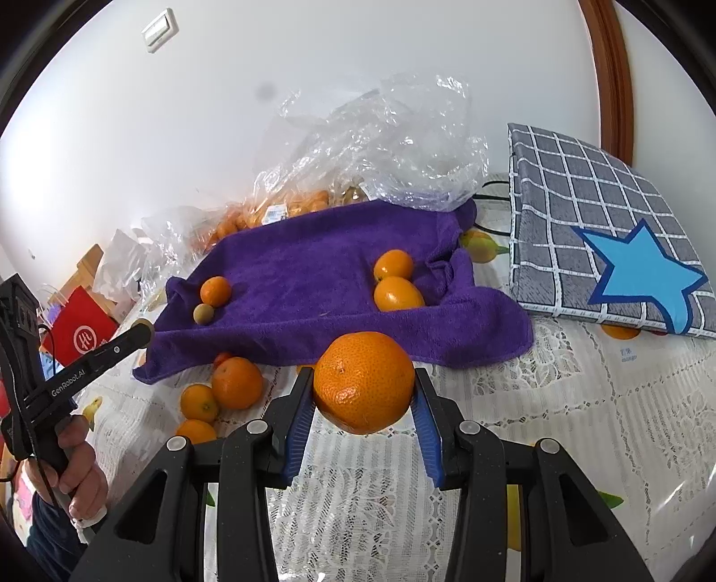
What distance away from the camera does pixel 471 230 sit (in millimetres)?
294

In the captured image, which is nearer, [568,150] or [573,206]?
[573,206]

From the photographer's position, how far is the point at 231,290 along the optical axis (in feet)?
1.002

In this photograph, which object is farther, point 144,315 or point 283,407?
point 144,315

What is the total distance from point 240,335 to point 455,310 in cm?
16.1

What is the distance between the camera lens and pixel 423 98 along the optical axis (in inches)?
8.84

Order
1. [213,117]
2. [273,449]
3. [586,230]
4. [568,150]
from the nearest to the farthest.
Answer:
[273,449] → [586,230] → [568,150] → [213,117]

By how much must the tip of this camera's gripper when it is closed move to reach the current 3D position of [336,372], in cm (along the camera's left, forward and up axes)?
(1.1, -2.9, 1.1)

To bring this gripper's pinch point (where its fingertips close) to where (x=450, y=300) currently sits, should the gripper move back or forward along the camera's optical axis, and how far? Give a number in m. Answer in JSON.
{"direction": "forward", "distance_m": 0.042}

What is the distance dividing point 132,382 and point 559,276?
459 millimetres

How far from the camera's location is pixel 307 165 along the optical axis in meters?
0.425

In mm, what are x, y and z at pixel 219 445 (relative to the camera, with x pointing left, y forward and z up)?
(45, 69, -44)

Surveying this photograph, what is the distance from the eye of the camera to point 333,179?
16.24 inches

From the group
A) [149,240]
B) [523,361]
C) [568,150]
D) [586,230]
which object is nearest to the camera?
[523,361]

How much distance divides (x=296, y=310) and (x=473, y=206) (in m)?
0.226

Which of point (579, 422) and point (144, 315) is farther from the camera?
point (144, 315)

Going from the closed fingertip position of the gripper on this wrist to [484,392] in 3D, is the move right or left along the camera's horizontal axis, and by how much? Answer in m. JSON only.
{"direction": "right", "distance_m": 0.075}

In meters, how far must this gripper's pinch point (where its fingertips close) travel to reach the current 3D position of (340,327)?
0.060

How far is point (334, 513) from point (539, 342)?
0.171m

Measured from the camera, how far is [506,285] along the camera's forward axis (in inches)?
8.54

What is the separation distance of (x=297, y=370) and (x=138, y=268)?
0.564 metres

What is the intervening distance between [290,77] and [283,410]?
511mm

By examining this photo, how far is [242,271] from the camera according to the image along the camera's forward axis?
352 millimetres

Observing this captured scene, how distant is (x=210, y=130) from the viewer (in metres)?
0.414

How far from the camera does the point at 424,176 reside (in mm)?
313

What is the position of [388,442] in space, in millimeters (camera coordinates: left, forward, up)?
(-15, 148, -81)

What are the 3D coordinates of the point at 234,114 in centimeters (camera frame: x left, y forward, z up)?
(24.7, 39.3, 36.4)
